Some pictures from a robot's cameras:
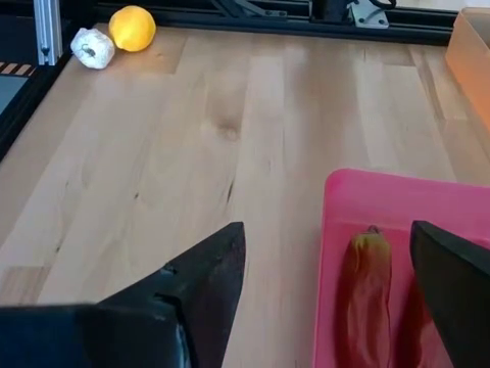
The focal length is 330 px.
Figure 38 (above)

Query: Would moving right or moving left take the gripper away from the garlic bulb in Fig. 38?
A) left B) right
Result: B
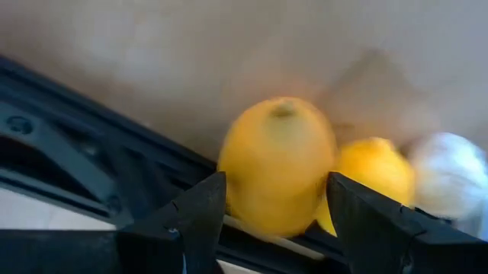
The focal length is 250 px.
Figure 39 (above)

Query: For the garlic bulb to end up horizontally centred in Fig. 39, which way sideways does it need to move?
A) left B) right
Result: A
